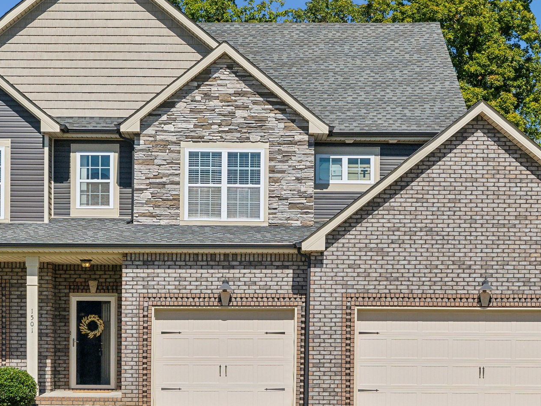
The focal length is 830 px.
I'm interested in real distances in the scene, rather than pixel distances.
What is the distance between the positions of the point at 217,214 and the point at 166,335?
2.88 meters

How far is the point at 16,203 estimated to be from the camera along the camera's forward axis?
1838cm

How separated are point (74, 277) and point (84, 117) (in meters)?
3.77

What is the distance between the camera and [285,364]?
56.4ft

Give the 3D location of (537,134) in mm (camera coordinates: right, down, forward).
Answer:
(11659, -2974, 36792)

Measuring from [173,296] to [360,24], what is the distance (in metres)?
11.4

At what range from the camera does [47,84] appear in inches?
778

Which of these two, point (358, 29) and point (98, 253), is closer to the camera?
point (98, 253)

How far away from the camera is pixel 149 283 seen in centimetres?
1710

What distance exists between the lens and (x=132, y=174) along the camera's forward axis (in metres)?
18.9

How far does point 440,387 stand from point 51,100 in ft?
36.0

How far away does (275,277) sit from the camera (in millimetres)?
17178

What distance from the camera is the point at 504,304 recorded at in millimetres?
16966

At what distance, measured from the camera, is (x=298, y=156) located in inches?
721

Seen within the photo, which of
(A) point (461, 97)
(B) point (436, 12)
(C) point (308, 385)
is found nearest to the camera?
(C) point (308, 385)

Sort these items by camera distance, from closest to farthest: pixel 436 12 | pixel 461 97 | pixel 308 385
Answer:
pixel 308 385 < pixel 461 97 < pixel 436 12

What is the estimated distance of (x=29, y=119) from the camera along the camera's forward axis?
1838 cm

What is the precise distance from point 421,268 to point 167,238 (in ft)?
17.1

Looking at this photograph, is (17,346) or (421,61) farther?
(421,61)

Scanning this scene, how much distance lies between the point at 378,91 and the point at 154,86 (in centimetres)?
568

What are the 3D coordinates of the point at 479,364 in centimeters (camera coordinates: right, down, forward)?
(426, 328, 1716)

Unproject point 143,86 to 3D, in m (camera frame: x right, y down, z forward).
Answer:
(-3.05, -2.80, 19.77)

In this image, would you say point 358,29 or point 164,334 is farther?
point 358,29
